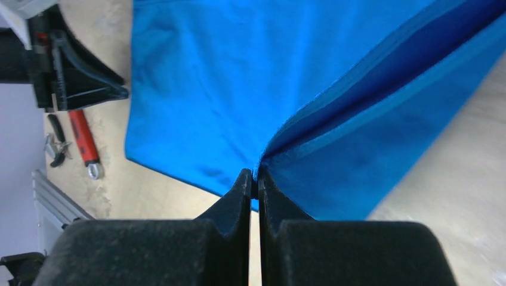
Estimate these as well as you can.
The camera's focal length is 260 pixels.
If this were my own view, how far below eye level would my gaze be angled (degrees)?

57

